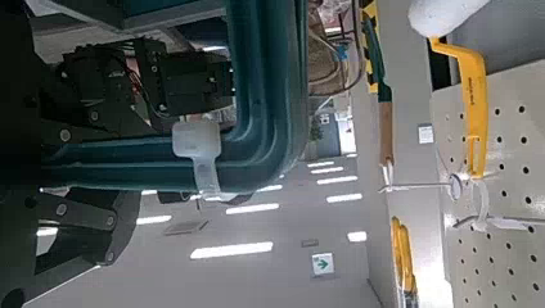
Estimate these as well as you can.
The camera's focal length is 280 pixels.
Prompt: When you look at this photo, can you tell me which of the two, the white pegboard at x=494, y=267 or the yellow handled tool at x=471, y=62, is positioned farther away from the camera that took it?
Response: white pegboard

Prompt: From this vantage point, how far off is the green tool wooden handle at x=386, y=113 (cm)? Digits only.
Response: 37.4

